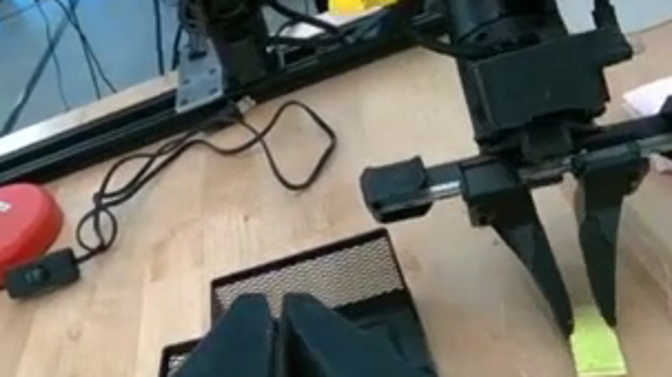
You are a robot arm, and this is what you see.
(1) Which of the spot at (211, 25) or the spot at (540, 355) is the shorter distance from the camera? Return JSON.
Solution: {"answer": "spot at (540, 355)"}
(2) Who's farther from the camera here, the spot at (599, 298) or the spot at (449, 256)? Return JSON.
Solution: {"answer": "spot at (449, 256)"}
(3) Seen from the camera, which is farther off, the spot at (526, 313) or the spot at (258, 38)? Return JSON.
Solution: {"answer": "spot at (258, 38)"}
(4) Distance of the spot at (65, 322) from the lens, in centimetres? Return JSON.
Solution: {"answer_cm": 50.7}
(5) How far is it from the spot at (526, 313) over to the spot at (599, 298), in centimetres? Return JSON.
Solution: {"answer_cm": 3.8}
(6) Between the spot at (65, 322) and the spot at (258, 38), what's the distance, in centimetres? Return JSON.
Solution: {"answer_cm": 34.0}
